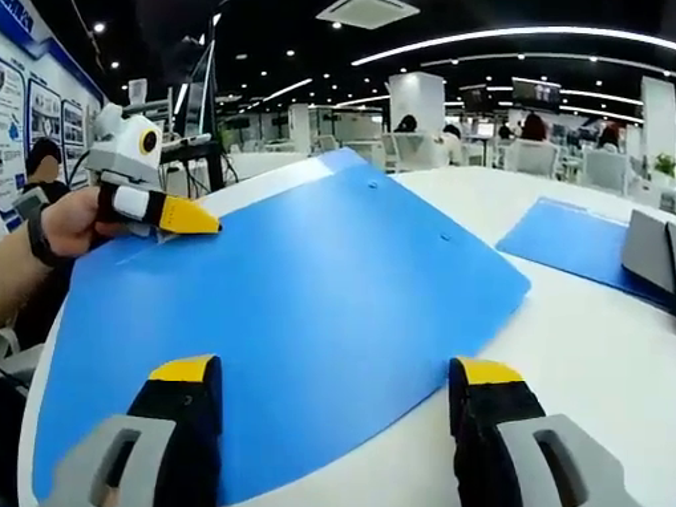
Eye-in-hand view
The surface at (283, 185) appears at a camera distance of 26.4 cm.
The direct distance between the surface at (279, 86) and the surface at (473, 112) works out to 384.8 cm.
The distance separating the surface at (478, 378) and the surface at (283, 185) is roughly 23.4 cm.
Between the surface at (478, 378) and the surface at (279, 86), the one closer to the camera is the surface at (478, 378).
From the surface at (284, 264) to the surface at (267, 201) it is 8.4 cm.
From where the picture was taken, the surface at (267, 201) is about 24.4 cm away.
Along the camera's viewing axis, the surface at (114, 121) is 20.3 cm out.
The distance between the lens and the surface at (473, 112) is 294.7 cm.
